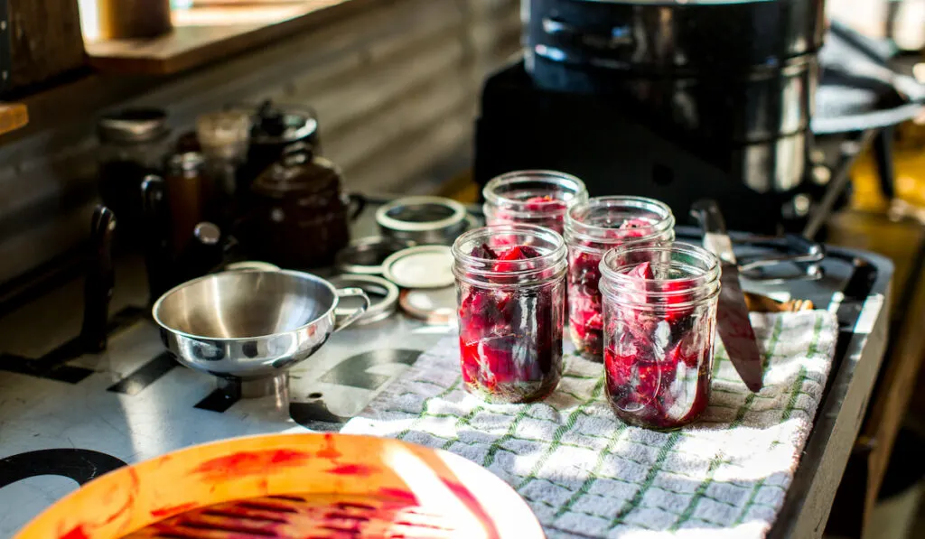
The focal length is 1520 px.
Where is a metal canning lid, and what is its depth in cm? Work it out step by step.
Position in the image: (421, 215)
Endpoints: (376, 217), (466, 213)
Span in the image = √((466 − 376)² + (217 − 213)²) = 90 px
Actual span ≈ 8.7 cm
Depth = focal length × actual span ÷ span in the image = 1520 × 8.7 ÷ 90 = 146.9 cm
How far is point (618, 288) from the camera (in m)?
1.060
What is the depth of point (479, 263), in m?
1.095
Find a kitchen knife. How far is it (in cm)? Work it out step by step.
Position in the image: (730, 298)
Endpoints: (705, 199), (754, 390)
Span in the image = √((754 − 705)² + (390 − 199)²) = 197 px
Actual span ≈ 15.3 cm
Depth = focal length × actual span ÷ span in the image = 1520 × 15.3 ÷ 197 = 118.1 cm
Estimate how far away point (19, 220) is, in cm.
133.8
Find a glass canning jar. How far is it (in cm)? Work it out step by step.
Position in the image: (659, 331)
Endpoints: (658, 429), (661, 244)
Span in the image = √((661 − 658)² + (429 − 244)²) = 185 px
Actual span ≈ 12.9 cm
Depth = focal length × actual span ÷ span in the image = 1520 × 12.9 ÷ 185 = 106.0 cm
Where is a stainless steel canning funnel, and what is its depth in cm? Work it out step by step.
Position in the image: (251, 323)
Endpoints: (162, 331), (365, 311)
Span in the image = √((365 − 162)² + (331 − 311)²) = 204 px
Actual span ≈ 15.8 cm
Depth = focal length × actual span ÷ span in the image = 1520 × 15.8 ÷ 204 = 117.7 cm
